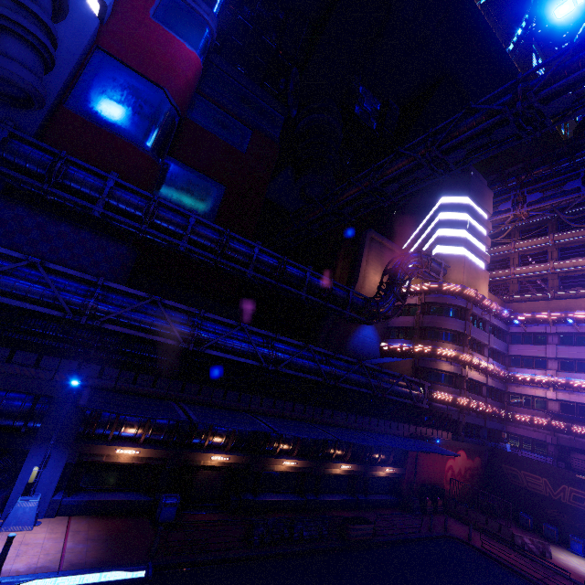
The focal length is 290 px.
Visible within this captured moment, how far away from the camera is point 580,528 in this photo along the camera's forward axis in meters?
25.4

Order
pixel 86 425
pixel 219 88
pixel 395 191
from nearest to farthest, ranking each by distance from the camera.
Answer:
pixel 86 425
pixel 395 191
pixel 219 88

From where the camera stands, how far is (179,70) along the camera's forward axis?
2281 centimetres

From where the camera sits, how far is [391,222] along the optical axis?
46469mm

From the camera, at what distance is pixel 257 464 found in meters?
18.4

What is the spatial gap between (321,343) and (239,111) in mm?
28748

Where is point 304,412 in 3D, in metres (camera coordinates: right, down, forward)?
(0.88, 8.55, 20.81)

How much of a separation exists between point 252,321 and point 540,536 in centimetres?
3715

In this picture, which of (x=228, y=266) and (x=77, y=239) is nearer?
(x=77, y=239)

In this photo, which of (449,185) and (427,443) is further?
(449,185)

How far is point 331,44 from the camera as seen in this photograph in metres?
50.0

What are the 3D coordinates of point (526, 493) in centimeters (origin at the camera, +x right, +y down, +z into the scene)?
(2320, 1985, 2894)

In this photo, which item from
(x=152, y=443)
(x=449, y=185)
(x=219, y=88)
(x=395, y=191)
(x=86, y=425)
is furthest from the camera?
(x=449, y=185)

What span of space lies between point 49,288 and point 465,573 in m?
27.2

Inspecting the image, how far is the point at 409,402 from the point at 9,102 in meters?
31.1

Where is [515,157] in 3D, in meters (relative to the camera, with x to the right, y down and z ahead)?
(54.64, -33.10, 71.81)

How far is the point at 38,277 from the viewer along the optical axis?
1343 centimetres

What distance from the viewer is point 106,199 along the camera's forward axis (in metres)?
17.7

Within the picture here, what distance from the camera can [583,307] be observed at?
34.2 meters

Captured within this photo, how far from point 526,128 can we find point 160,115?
23.7m

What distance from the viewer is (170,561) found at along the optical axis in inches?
479

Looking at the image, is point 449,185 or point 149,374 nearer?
point 149,374

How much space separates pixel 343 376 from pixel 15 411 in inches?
706
